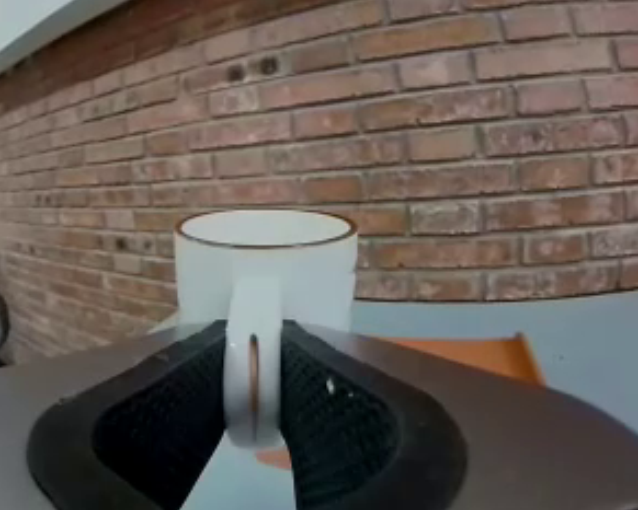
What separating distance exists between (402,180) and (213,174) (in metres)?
0.35

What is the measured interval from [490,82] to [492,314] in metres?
0.35

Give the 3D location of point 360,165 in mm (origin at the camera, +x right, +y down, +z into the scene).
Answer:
(72, -145, 537)

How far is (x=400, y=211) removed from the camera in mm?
546

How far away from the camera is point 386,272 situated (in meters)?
0.59

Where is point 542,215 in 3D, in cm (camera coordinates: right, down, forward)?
(35.1, -4.4, 49.3)

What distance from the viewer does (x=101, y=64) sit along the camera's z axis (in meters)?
0.60

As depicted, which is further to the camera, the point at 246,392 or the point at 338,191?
the point at 338,191

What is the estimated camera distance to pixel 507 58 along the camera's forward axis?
0.43 meters

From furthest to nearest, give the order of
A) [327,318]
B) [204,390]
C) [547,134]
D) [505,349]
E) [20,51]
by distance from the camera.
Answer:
[20,51] > [547,134] > [505,349] > [327,318] > [204,390]

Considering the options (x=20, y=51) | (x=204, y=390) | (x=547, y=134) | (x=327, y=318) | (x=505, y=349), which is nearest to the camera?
(x=204, y=390)

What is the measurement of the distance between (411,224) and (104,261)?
30.05 inches

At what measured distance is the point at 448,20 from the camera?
16.79 inches

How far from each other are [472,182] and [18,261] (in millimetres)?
1440

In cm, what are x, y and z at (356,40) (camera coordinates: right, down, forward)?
(7.5, -34.1, 46.9)

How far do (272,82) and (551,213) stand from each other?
51.0 cm

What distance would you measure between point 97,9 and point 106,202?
0.48 meters

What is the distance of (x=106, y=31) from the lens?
0.57 metres

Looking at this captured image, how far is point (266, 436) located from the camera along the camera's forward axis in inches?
4.41

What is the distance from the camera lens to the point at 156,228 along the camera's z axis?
27.44 inches

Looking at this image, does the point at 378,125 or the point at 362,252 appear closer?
the point at 378,125

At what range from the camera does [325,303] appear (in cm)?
12.6

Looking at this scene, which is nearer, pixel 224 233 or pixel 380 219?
pixel 224 233
